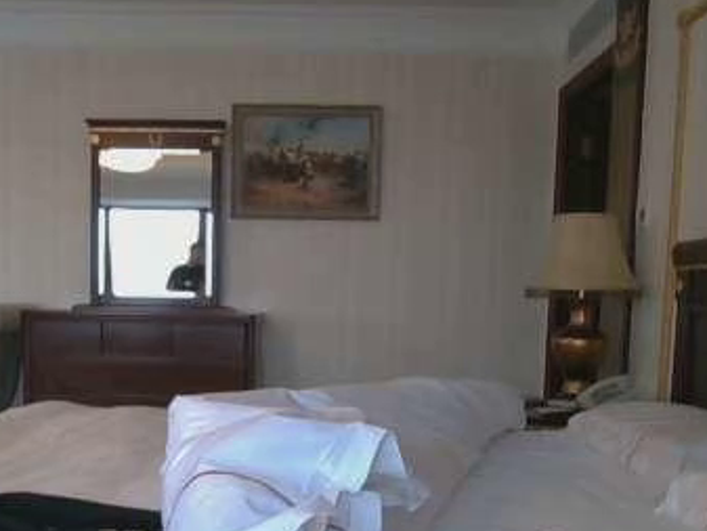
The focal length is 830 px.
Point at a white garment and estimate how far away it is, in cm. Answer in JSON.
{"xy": [311, 460], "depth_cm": 99.5}
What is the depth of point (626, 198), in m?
3.30
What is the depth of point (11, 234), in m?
4.39
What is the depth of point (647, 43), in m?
3.15
